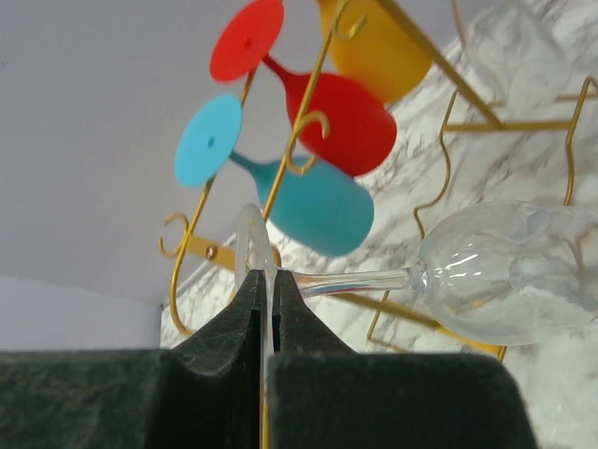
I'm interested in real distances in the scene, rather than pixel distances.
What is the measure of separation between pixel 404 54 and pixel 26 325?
95.2cm

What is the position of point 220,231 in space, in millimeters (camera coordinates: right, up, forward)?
(-179, -16, 914)

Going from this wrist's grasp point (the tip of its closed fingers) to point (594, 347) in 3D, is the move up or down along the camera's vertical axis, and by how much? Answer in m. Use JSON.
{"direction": "down", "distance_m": 0.091}

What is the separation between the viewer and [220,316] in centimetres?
9.8

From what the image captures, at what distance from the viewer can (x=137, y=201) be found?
0.789 meters

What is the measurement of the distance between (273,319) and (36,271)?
102.2 cm

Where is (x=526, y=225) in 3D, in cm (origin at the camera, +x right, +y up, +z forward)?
(10.2, -0.1, 18.4)

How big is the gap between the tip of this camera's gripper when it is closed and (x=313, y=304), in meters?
0.520

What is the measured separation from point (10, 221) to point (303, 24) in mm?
664

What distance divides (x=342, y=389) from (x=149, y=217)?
86.1 cm

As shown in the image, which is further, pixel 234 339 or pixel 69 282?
pixel 69 282

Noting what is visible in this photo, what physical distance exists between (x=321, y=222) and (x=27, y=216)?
27.08 inches

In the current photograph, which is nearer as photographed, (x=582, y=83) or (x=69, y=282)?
(x=582, y=83)

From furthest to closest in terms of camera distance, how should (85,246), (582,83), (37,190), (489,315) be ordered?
(85,246), (37,190), (582,83), (489,315)

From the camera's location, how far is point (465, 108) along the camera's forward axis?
0.558 m

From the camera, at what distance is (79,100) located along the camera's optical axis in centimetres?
59.4

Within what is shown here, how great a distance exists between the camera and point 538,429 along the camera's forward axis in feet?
1.240

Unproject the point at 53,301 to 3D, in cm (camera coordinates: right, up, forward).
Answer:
(-58.9, -18.5, 95.0)

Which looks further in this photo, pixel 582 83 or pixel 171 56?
pixel 171 56

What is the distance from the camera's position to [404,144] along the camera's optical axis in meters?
0.623

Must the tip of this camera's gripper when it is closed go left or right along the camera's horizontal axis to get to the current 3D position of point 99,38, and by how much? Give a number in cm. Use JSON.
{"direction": "left", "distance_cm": 25.7}

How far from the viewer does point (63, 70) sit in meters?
0.553

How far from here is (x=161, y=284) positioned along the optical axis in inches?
41.24

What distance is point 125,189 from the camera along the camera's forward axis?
75.6 centimetres

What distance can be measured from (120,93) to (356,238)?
0.440 metres

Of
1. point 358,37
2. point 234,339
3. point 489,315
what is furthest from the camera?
point 358,37

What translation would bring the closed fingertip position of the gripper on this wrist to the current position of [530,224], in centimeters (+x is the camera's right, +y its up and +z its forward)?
(11.3, 2.0, 3.5)
